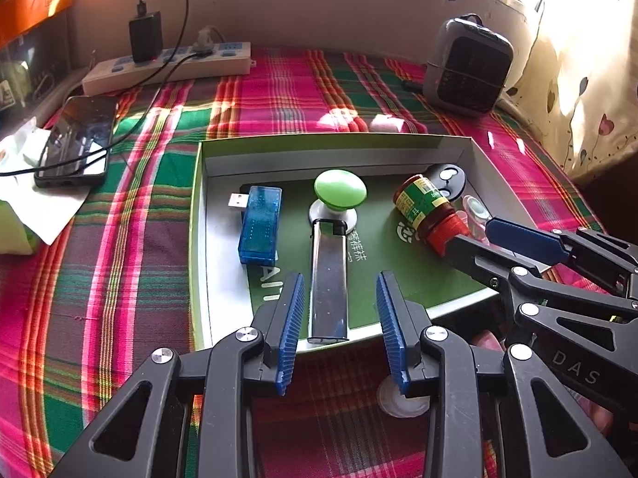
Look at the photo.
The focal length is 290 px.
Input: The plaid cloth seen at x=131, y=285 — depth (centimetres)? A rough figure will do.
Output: 14 cm
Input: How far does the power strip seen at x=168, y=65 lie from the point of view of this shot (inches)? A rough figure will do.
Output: 11 in
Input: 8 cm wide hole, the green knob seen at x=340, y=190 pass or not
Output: yes
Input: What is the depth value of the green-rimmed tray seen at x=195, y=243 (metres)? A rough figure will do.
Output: 0.14 m
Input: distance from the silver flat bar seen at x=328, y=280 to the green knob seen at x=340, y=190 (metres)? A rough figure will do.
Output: 0.06 m
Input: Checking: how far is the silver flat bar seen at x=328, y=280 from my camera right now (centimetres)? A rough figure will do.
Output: 16 cm
